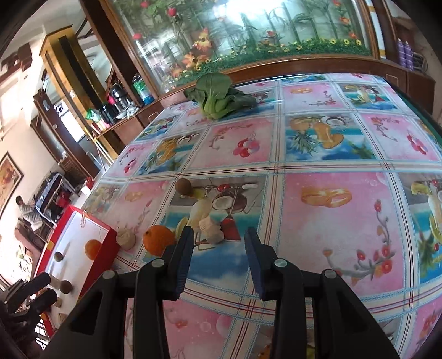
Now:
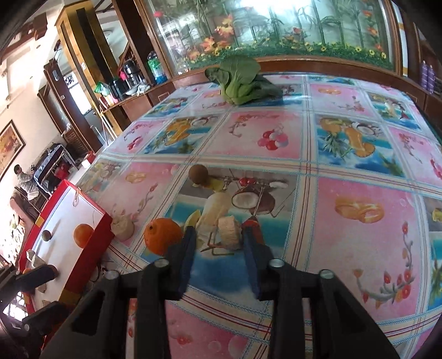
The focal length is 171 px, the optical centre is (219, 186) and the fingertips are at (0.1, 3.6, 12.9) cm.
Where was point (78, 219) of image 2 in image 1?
[87, 238]
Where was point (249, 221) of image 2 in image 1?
[226, 219]
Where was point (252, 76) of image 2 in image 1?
[225, 91]
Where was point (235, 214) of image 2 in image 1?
[215, 215]
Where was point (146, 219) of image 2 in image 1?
[145, 230]
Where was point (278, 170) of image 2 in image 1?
[250, 173]
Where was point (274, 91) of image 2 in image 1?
[247, 101]
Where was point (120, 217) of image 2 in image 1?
[124, 230]
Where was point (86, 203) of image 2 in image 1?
[92, 223]
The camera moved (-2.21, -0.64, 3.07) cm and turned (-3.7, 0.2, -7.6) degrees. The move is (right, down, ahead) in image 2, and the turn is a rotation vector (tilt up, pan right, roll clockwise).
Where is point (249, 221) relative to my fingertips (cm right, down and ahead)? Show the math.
Match in image 1: (226, 219)
Lens distortion: small
With the camera's turn undone = (226, 219) rotated by (3.7, -0.2, 7.6) degrees = (222, 208)
Disparity in x = 222 - 249 = -27 px
Pixels from centre = 222 - 219 = 3 px
Depth = (focal length * move right - pixels from centre * move ahead) / disparity = (171 * (-2.21) - 3 * 3.07) / (-27) = (-377.91 - 9.21) / (-27) = -387.12 / (-27) = 14.3 cm
Right of the camera = (x - centre x) * depth / focal length = (249 - 219) * 14.3 / 171 = 2.5 cm
Down from the camera = (y - centre y) * depth / focal length = (221 - 186) * 14.3 / 171 = 2.9 cm
Offset = (right, down, depth) - fingertips = (2.5, 2.9, 14.3) - (0.1, 3.6, 12.9) = (2.4, -0.7, 1.4) cm
If I closed now, would that point be between the fingertips? no
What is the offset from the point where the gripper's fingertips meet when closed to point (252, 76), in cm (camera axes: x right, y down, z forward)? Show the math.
Match in image 1: (225, 91)
Lens distortion: too large to triangulate
Depth by eye: about 24.9 cm
Right of the camera: about 5.9 cm
Down from the camera: about -19.3 cm
Offset = (right, down, depth) - fingertips = (5.9, -19.3, 24.9) - (0.1, 3.6, 12.9) = (5.8, -22.9, 12.0) cm
If I closed now, would that point be between the fingertips? no
